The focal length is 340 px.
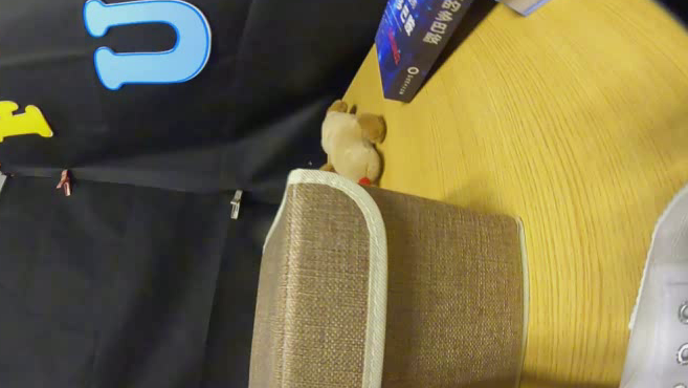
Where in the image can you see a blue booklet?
(424,17)

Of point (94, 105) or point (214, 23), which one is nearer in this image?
point (214, 23)

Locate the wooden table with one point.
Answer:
[590,116]

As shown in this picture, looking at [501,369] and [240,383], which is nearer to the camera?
[501,369]

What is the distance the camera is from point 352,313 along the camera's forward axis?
0.510 feet

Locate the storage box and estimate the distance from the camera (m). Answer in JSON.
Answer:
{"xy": [453, 305], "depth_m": 0.191}

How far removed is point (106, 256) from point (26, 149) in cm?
66.8

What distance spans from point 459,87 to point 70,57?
2.929ft

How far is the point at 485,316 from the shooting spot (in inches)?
7.73

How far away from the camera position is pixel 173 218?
3.651 ft

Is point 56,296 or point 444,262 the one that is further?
point 56,296

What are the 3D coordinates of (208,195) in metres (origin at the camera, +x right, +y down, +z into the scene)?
(-0.483, -0.010, 1.183)

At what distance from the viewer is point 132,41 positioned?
0.62 meters

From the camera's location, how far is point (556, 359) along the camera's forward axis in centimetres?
17.0

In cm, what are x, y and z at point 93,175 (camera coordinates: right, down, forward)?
(-97.5, -15.2, 112.0)

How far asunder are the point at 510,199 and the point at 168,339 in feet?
3.46

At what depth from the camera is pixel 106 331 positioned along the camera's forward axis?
0.84m

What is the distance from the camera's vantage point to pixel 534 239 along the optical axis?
0.749 feet

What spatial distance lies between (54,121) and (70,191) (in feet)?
1.35

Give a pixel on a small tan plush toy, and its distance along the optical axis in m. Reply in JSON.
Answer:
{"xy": [352, 143], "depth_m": 0.548}

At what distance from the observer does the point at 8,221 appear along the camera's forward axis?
976 mm
